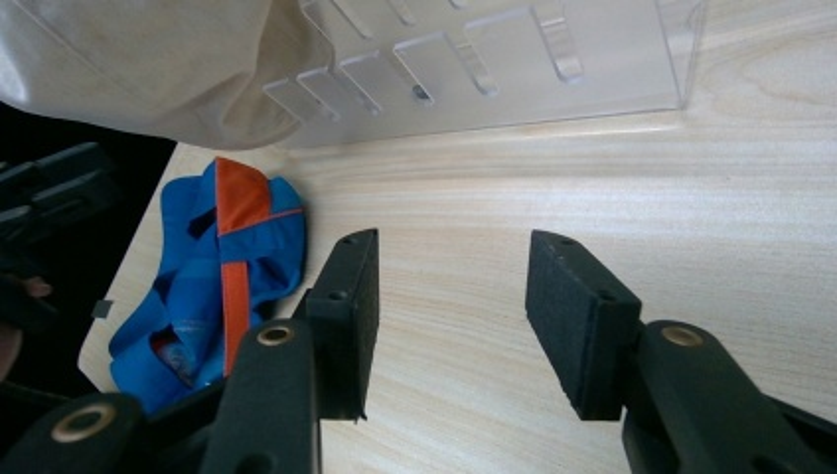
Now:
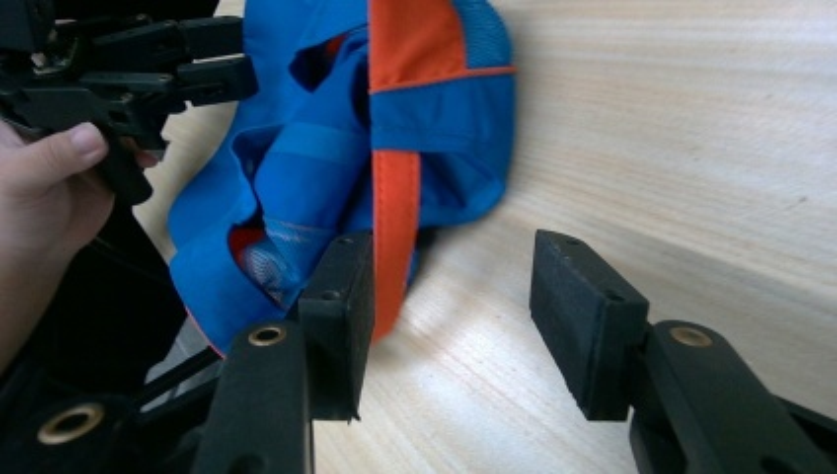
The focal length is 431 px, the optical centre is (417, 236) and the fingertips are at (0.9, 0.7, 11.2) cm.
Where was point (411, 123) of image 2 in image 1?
[241, 247]
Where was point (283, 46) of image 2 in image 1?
[183, 219]
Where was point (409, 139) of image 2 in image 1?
[240, 255]
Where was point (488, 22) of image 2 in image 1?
[285, 191]
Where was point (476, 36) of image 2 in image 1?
[277, 199]
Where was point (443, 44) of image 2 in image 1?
[256, 206]
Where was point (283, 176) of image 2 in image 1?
[182, 292]
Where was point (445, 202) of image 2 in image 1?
[274, 287]
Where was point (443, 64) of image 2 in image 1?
[256, 215]
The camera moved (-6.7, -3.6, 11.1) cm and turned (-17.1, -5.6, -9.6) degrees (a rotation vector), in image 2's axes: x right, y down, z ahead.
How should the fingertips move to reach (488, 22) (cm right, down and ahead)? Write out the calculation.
Same point in image 1: (285, 191)
Lens distortion: small
Without the rotation = (285, 191) rotated by (17.1, 5.6, 9.6) degrees = (342, 36)
Disparity in x = 342 - 488 = -146 px
Pixels from centre = 342 - 417 = -75 px
Depth = (focal length · move right - pixels from centre · move ahead) / disparity = (431 · (-6.7) - (-75) · 11.1) / (-146) = (-2887.7 - (-832.5)) / (-146) = -2055.2 / (-146) = 14.1 cm
Right of the camera = (x - centre x) · depth / focal length = (488 - 417) · 14.1 / 431 = 2.3 cm
Down from the camera = (y - centre y) · depth / focal length = (22 - 236) · 14.1 / 431 = -7.0 cm
Offset = (right, down, depth) - fingertips = (2.3, -7.0, 14.1) - (0.9, 0.7, 11.2) = (1.4, -7.7, 2.9) cm
If I closed now, would that point be between the fingertips? no
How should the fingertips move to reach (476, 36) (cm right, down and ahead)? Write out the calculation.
Same point in image 1: (277, 199)
Lens distortion: small
Without the rotation = (277, 199) rotated by (17.1, 5.6, 9.6) degrees = (333, 44)
Disparity in x = 333 - 476 = -143 px
Pixels from centre = 333 - 417 = -84 px
Depth = (focal length · move right - pixels from centre · move ahead) / disparity = (431 · (-6.7) - (-84) · 11.1) / (-143) = (-2887.7 - (-932.4)) / (-143) = -1955.3 / (-143) = 13.7 cm
Right of the camera = (x - centre x) · depth / focal length = (476 - 417) · 13.7 / 431 = 1.9 cm
Down from the camera = (y - centre y) · depth / focal length = (36 - 236) · 13.7 / 431 = -6.4 cm
Offset = (right, down, depth) - fingertips = (1.9, -6.4, 13.7) - (0.9, 0.7, 11.2) = (1.0, -7.1, 2.5) cm
If I closed now, would that point be between the fingertips? no
